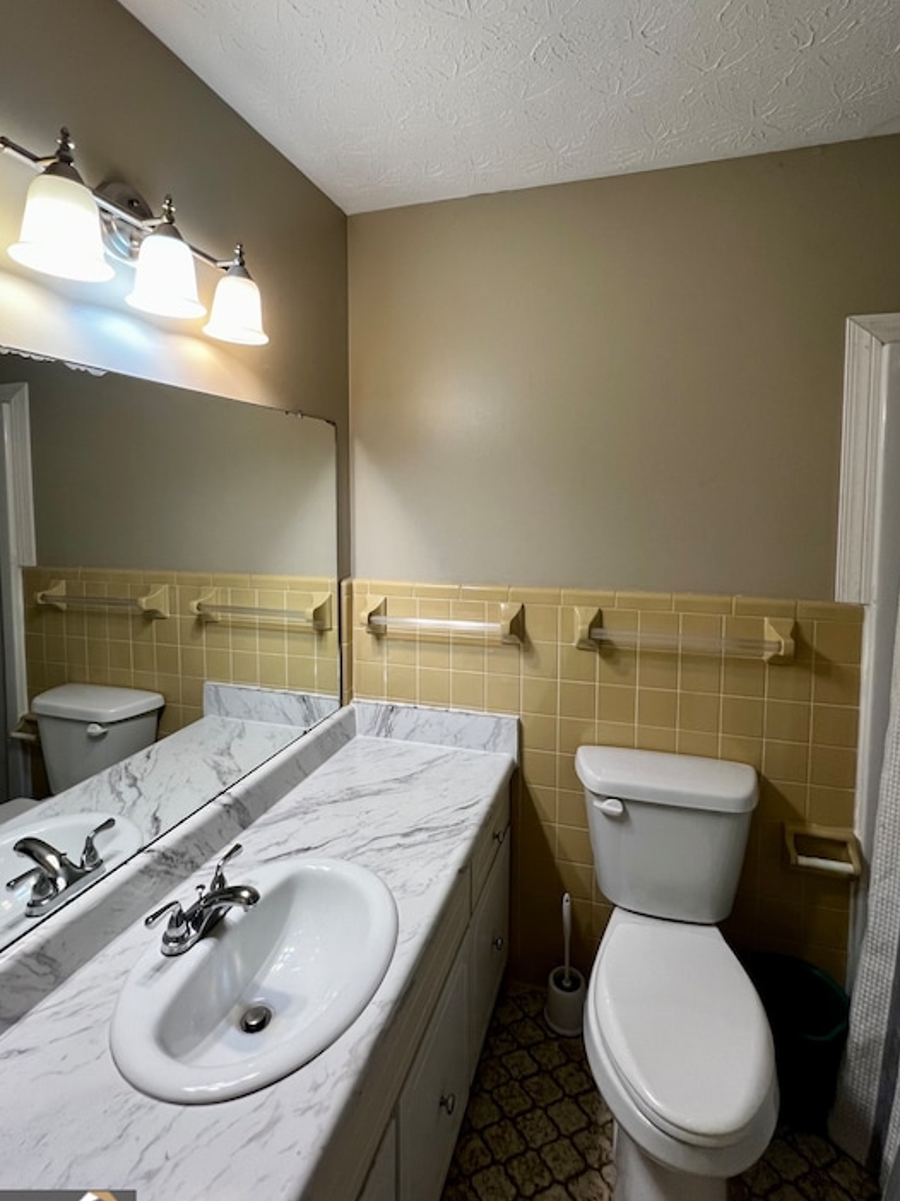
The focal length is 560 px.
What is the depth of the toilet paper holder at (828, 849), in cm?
146.8
